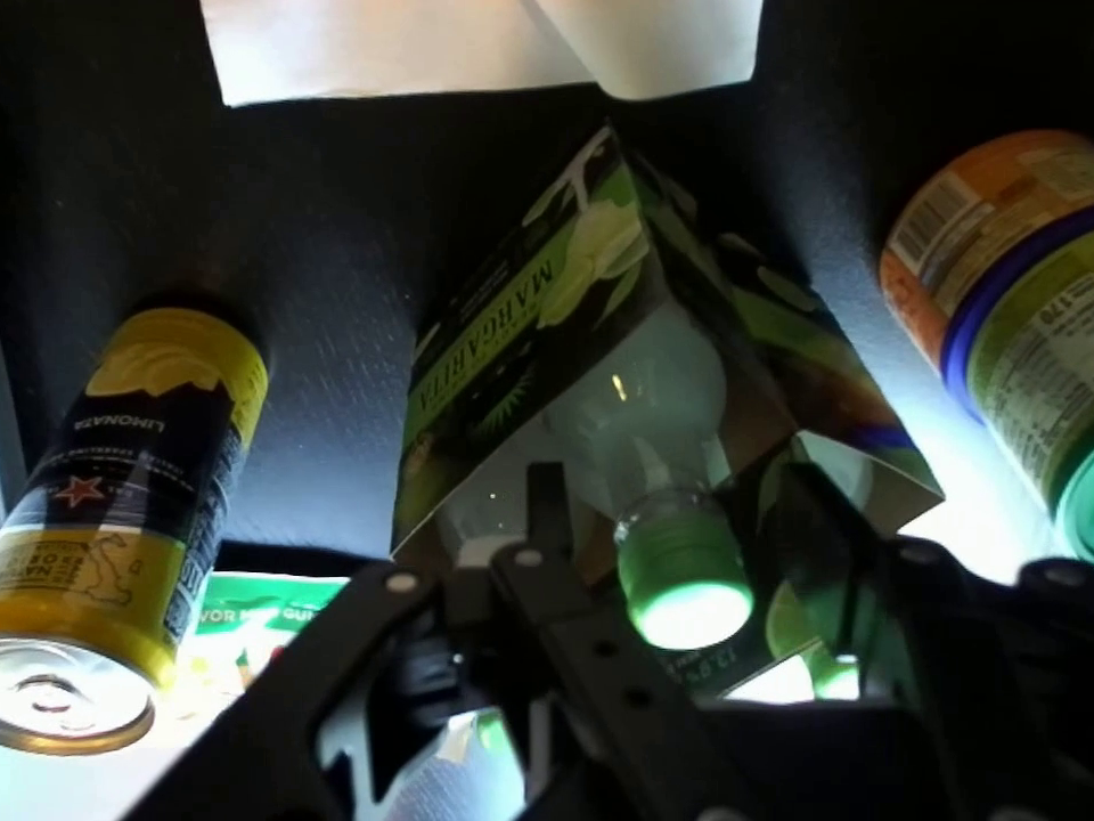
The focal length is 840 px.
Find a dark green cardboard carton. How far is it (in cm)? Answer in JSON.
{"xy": [497, 354], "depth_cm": 23.2}
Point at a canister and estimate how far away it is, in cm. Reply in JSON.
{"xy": [1056, 332], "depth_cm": 22.3}
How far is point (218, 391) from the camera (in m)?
0.277
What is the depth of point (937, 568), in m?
0.122
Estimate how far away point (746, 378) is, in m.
0.185
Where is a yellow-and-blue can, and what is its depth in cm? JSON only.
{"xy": [123, 492], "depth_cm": 23.2}
